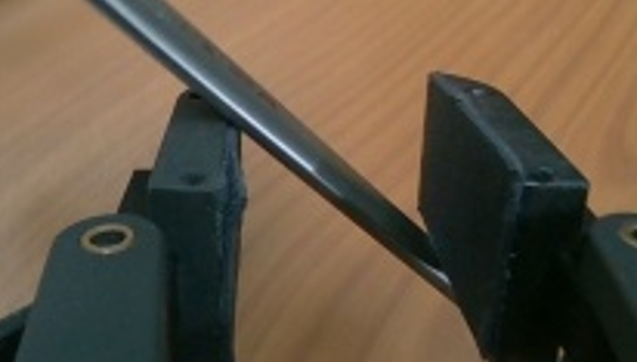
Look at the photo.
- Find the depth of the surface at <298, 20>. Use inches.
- 6.0 in
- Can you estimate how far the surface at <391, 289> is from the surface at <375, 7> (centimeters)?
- 6.9 cm
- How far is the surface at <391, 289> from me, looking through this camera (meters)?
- 0.136 m
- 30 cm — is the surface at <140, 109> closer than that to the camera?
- yes
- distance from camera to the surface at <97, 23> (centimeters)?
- 13.4 cm
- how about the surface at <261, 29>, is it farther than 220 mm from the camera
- no
